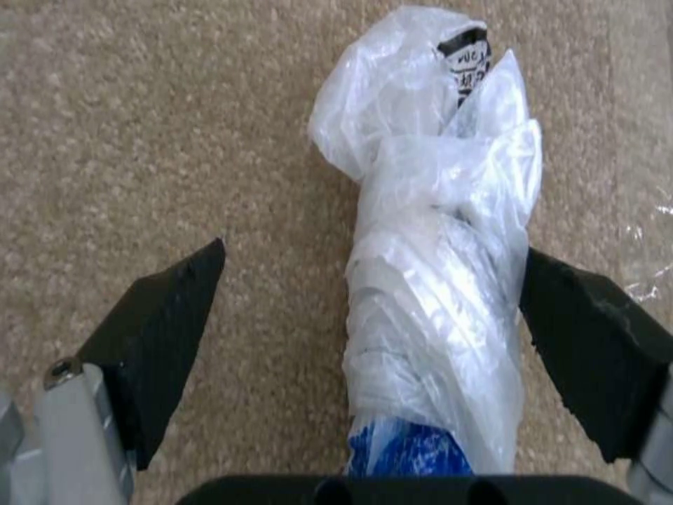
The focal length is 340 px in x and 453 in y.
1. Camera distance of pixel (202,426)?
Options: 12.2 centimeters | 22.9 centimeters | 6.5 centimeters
12.2 centimeters
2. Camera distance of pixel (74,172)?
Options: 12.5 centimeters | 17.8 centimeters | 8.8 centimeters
12.5 centimeters
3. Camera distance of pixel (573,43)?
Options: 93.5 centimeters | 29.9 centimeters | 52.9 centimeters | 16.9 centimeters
16.9 centimeters
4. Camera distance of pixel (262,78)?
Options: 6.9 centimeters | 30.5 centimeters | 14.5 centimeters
14.5 centimeters
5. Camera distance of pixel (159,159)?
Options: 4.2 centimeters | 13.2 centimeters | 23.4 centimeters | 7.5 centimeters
13.2 centimeters
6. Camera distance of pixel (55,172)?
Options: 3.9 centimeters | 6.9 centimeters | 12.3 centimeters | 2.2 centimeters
12.3 centimeters
